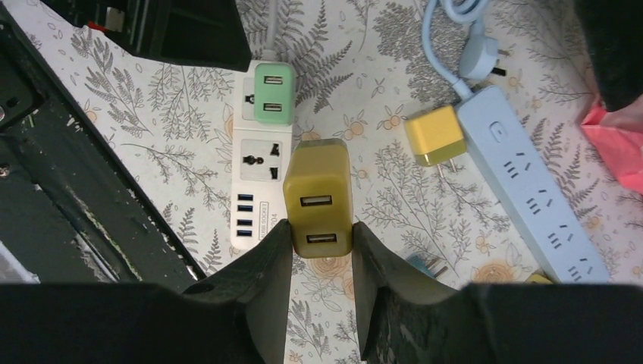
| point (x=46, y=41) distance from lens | 27.4 centimeters |
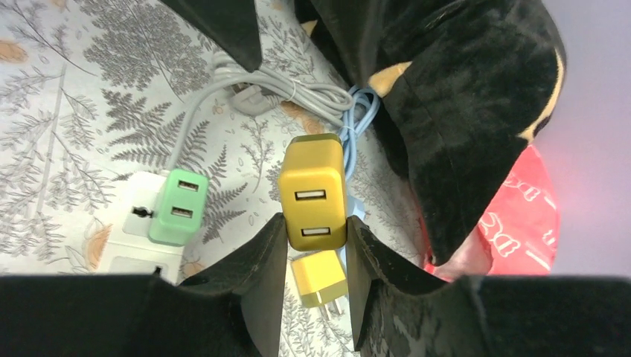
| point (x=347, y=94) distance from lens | 40.0 centimeters |
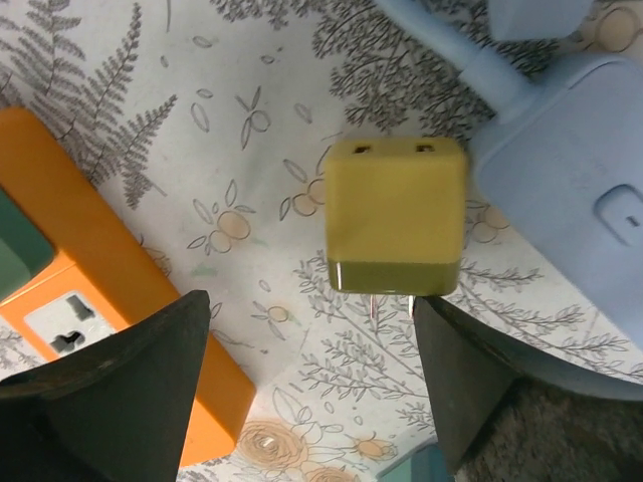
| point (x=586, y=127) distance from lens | 10.5 centimeters |
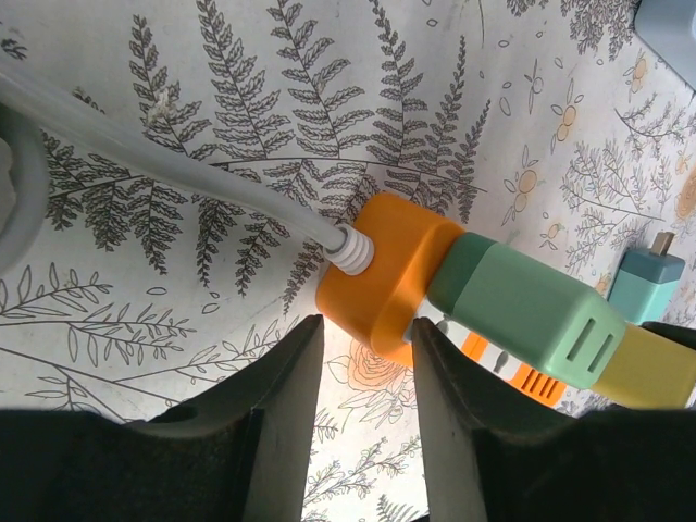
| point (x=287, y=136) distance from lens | 13.6 centimeters |
